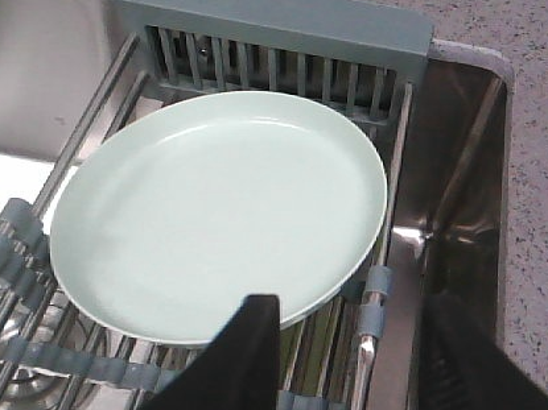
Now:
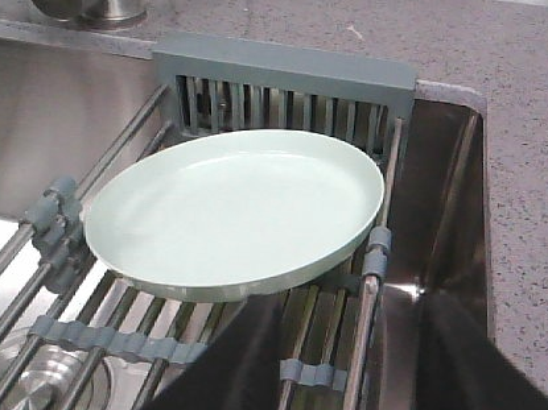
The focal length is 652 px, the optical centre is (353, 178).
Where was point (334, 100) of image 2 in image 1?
[333, 60]
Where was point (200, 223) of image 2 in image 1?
[180, 222]
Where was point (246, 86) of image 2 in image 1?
[229, 39]
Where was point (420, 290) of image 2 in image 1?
[426, 236]
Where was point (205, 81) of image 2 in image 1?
[180, 31]
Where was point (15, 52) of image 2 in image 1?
out of view
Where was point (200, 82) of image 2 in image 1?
[174, 29]
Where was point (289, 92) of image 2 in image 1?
[280, 49]
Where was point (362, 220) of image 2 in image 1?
[360, 237]
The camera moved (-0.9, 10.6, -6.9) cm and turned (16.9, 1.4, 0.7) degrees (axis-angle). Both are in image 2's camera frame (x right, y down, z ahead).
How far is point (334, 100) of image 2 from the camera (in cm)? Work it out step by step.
Match in image 1: (333, 60)
Lens distortion: small
With the camera's turn undone = (333, 60) rotated by (-16.9, -1.4, -0.7) degrees = (317, 254)
Parallax in y = 254 - 100 = 154 px
Pixels from centre = 254 - 178 = 76 px
Depth = (focal length * move down - pixels from centre * move ahead) / parallax = (652 * 10.6 - 76 * (-6.9)) / 154 = (6911.2 - (-524.4)) / 154 = 7435.6 / 154 = 48.3 cm
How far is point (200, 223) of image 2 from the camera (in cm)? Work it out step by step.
Match in image 1: (180, 222)
Lens distortion: small
With the camera's turn undone = (180, 222) rotated by (-16.9, -1.4, -0.7) degrees = (152, 429)
Parallax in y = 429 - 223 = 206 px
Pixels from centre = 429 - 178 = 251 px
Depth = (focal length * move down - pixels from centre * move ahead) / parallax = (652 * 10.6 - 251 * (-6.9)) / 206 = (6911.2 - (-1731.9)) / 206 = 8643.1 / 206 = 42.0 cm
